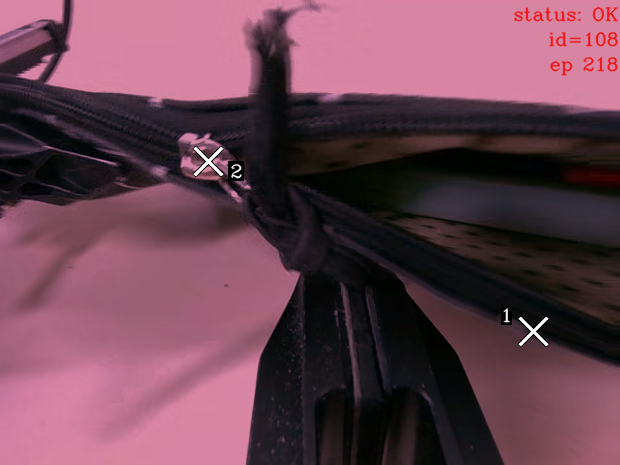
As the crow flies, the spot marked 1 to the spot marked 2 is 6.3 cm.
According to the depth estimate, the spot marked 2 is 6.9 cm from the camera.
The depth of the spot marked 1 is 6.3 cm.
